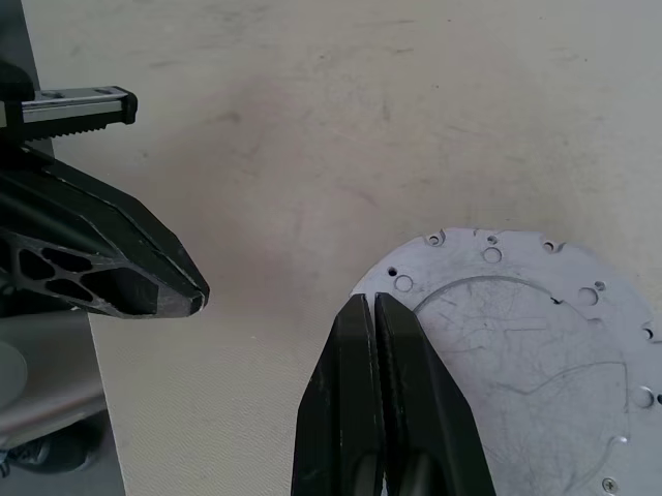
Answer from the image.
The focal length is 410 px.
**Question:** Is it the spot at (383, 186) or the spot at (444, 274) that's closer to the camera? Reply in plain English.
**Answer:** The spot at (444, 274).

**Question:** Looking at this photo, would you say the spot at (131, 258) is nearer to the camera than the spot at (104, 47)? Answer yes or no.
**Answer:** yes

**Question:** Compute the depth of the lid located at (517, 362) in camera coordinates. Reply in plain English.
**Answer:** Looks like 3.7 in.

**Question:** How far from the camera would you say the spot at (247, 104) is? Reply in plain English.
**Answer:** That's 7.9 in.

**Question:** Estimate how far from the lens the spot at (593, 152) is. Reply in plain English.
**Answer:** 6.7 in from the camera.

**Question:** Please estimate how far the spot at (247, 104) lies from the spot at (383, 186). Reply in plain English.
**Answer:** They're about 3.1 in apart.

**Question:** Depth to the spot at (442, 186), please. Reply in plain English.
**Answer:** I'd estimate 6.8 in.

**Question:** Measure how far the lid located at (517, 362) and the spot at (444, 274) are from each other. Reply in plain English.
**Answer:** Approximately 1.0 in.

